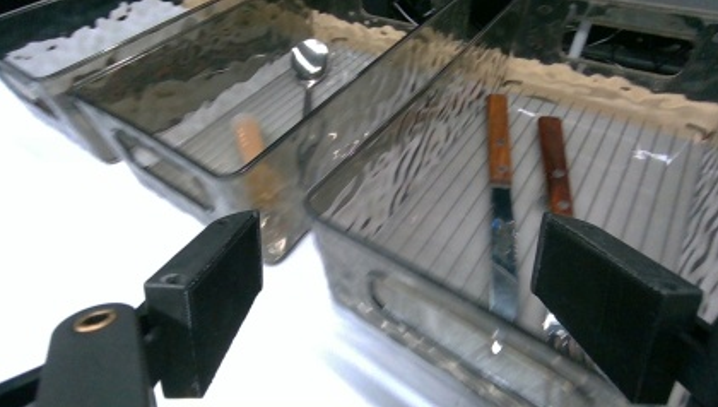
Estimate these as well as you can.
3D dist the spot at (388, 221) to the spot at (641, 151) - 18.6 cm.
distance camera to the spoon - 34.1 cm.
